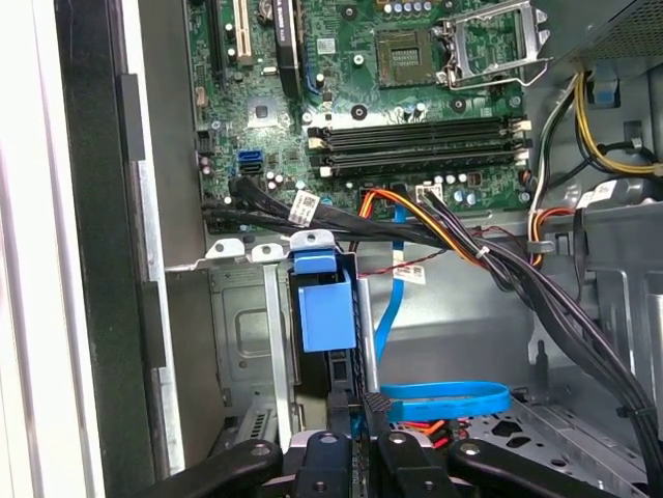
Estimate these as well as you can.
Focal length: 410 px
For the motherboard at (414,84) and the disk at (316,312), which is farther from the camera?
Answer: The motherboard
At what distance from the camera does pixel (21,162) appear, in cm?
Answer: Roughly 14.0 centimetres
If I'm looking through this camera, how far away is pixel (656,110), in cm?
Answer: Roughly 32.0 centimetres
Is it the case that pixel (637,335) is closer to the camera than pixel (76,388)? (yes/no)
Answer: No
For this image, determine the depth of pixel (569,269). Answer in cm.
Answer: Roughly 25.6 centimetres
Which of pixel (612,331) or pixel (269,232) is the shorter distance from the camera?
Answer: Pixel (612,331)
